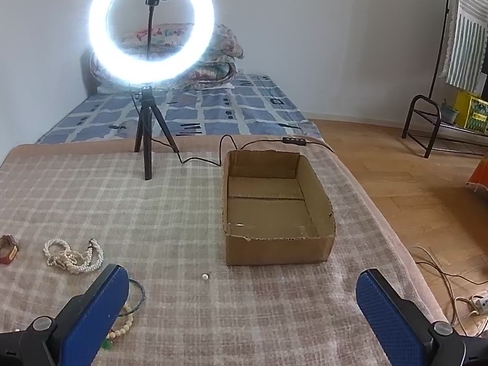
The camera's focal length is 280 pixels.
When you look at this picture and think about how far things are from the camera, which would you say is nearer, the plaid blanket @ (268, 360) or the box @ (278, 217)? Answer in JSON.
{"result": "plaid blanket"}
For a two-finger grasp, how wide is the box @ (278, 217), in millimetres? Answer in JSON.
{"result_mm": 197}
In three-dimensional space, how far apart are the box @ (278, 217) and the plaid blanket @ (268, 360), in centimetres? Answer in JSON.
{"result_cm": 26.7}
